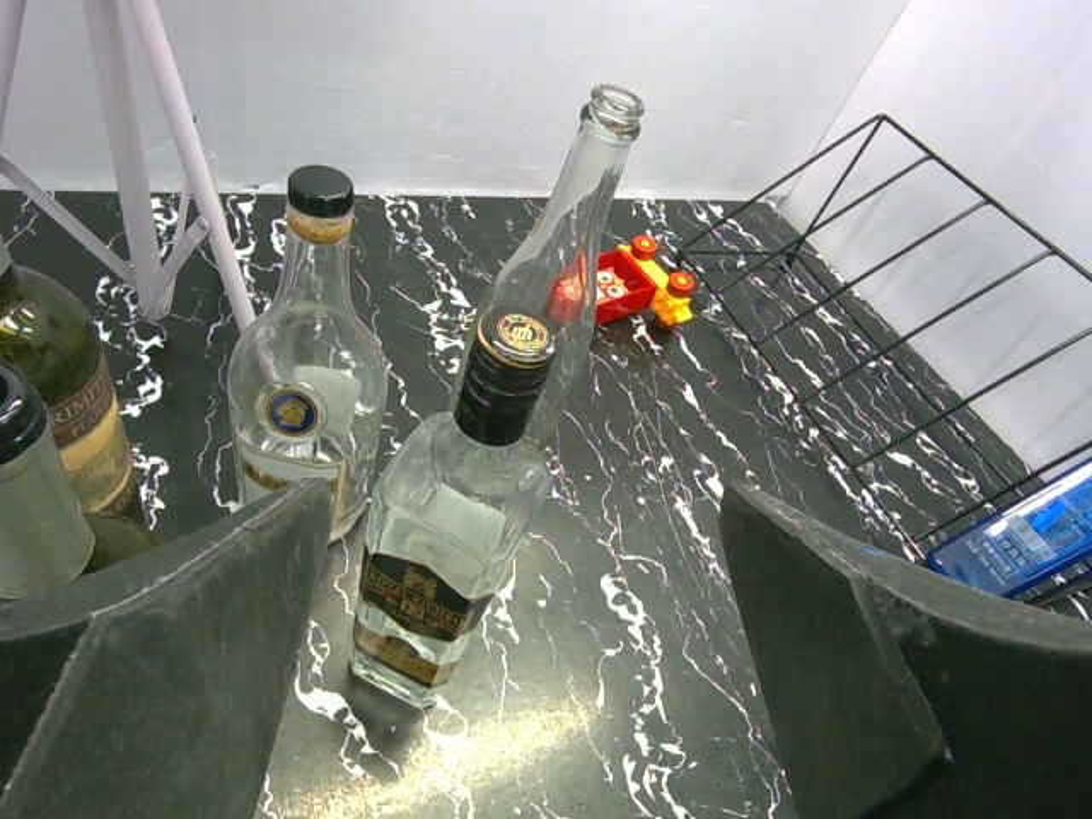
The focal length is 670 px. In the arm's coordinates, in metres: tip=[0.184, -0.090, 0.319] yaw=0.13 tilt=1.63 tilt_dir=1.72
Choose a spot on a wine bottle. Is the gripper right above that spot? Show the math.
Wine bottle: pixel (46, 331)
Spot straight below the gripper: (372, 816)
Gap right in the image ~ -0.178 m
Gap up in the image ~ 0.124 m
Image right, in the arm's axes = (cos(yaw), sin(yaw)) = (cos(0.13), sin(0.13)) = (0.992, 0.130)
Image up, in the arm's axes = (-sin(yaw), cos(yaw)) = (-0.130, 0.992)
Move = gap right * image right + gap up * image up = -0.178 * (0.992, 0.130) + 0.124 * (-0.130, 0.992) = (-0.193, 0.100) m
New position = tip + move = (0.184, -0.090) + (-0.193, 0.100) = (-0.009, 0.010) m
Length of the move = sqrt((-0.193)**2 + 0.100**2) = 0.217 m
Lined up (within 0.02 m)? 0.217 >= 0.02, so no
